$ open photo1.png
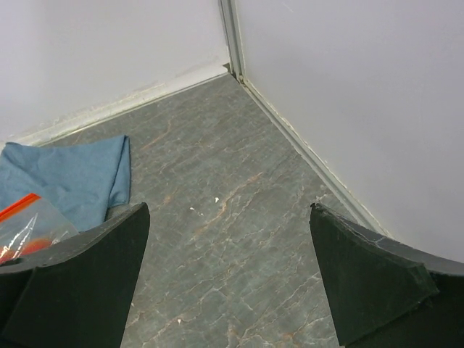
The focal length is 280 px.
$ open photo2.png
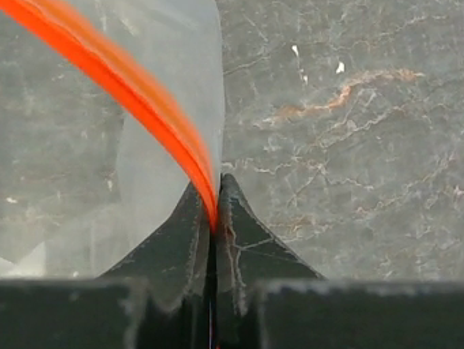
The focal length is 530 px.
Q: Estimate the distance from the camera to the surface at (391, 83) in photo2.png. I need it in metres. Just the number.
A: 0.463
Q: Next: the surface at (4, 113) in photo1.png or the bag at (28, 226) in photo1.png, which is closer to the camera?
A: bag at (28, 226) in photo1.png
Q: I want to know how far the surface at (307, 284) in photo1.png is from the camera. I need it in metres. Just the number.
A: 0.393
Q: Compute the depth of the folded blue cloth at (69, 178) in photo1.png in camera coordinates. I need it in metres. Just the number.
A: 0.595
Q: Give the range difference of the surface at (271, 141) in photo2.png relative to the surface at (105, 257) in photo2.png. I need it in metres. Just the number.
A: 0.067
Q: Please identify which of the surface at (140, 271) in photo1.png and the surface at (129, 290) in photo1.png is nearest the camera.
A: surface at (129, 290) in photo1.png
